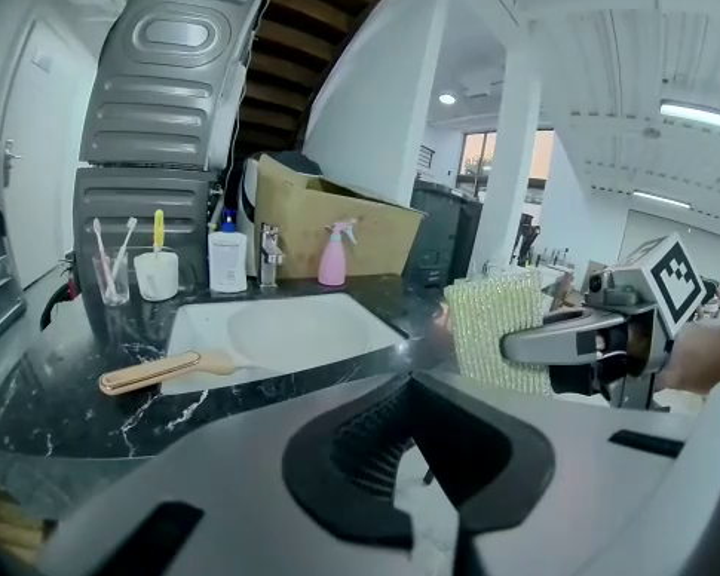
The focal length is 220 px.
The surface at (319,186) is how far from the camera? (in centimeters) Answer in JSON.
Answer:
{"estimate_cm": 113.6}
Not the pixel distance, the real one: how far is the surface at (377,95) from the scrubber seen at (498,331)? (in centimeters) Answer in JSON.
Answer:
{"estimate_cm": 156.7}
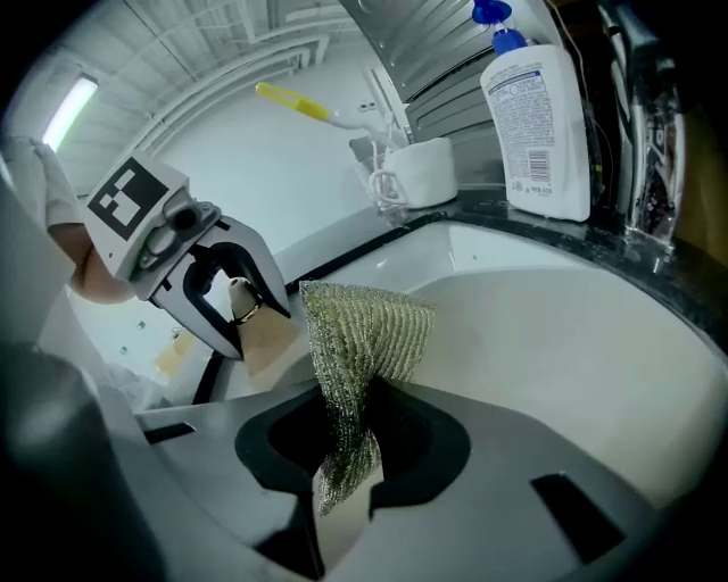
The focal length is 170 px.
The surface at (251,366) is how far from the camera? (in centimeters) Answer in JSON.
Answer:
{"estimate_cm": 10.5}
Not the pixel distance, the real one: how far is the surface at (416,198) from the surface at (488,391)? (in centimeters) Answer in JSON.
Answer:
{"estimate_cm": 24.9}
